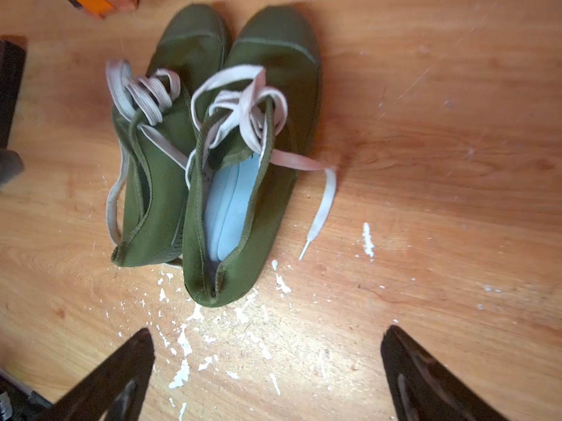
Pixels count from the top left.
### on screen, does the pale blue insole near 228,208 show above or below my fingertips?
above

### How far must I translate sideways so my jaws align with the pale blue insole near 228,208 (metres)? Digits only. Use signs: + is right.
-0.038

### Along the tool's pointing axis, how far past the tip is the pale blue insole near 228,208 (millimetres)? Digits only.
120

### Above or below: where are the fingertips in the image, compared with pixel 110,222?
below

